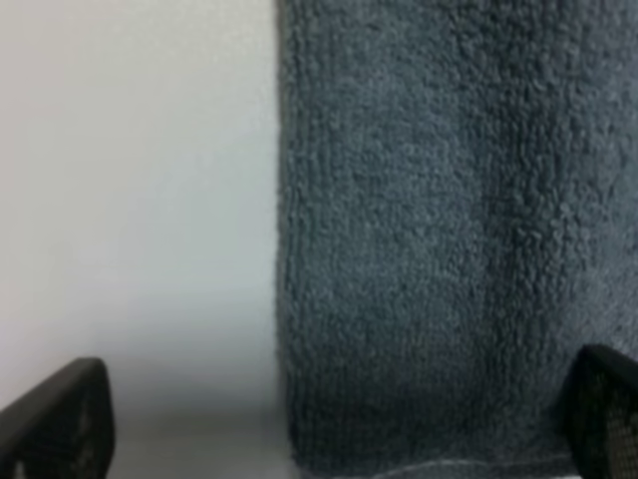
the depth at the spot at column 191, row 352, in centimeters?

The camera is 12.0 cm from the spot at column 191, row 352.

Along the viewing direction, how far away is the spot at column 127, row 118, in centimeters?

Close to 10.8 cm.

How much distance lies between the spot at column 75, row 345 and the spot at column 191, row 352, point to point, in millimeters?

Around 22 mm, point to point.

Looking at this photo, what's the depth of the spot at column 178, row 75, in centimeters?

Its depth is about 10.7 cm.

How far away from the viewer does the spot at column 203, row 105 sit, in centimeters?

About 10.8 cm from the camera.

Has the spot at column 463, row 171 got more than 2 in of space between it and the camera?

yes

